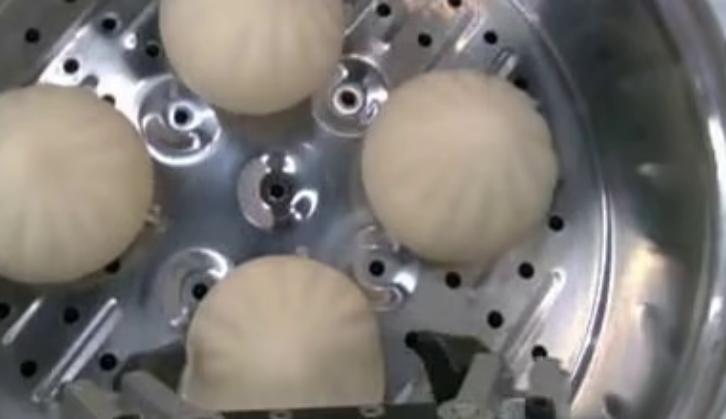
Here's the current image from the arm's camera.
Query: How distant is the spot at pixel (27, 157) from the spot at pixel (463, 259)?
A) 34.9 centimetres
B) 75.1 centimetres
C) 16.2 centimetres
D) 161.9 centimetres
Result: C)
Query: Of the spot at pixel (127, 215) and the spot at pixel (547, 234), is the latter farther from the camera?
A) No
B) Yes
Result: B)
Query: How much distance separates the camera from the spot at pixel (27, 157)?
A) 19.6 centimetres
B) 39.0 centimetres
Result: A)
Query: depth of the spot at pixel (151, 62)
A) 26.1 centimetres
B) 11.7 centimetres
C) 17.5 centimetres
Result: A)
Query: Estimate the camera's range to the spot at pixel (463, 259).
A) 24.8 centimetres
B) 43.6 centimetres
C) 14.1 centimetres
D) 8.1 centimetres
Result: A)
Query: How far from the camera would you say the spot at pixel (469, 106) is?
A) 11.5 centimetres
B) 5.5 centimetres
C) 23.7 centimetres
Result: C)
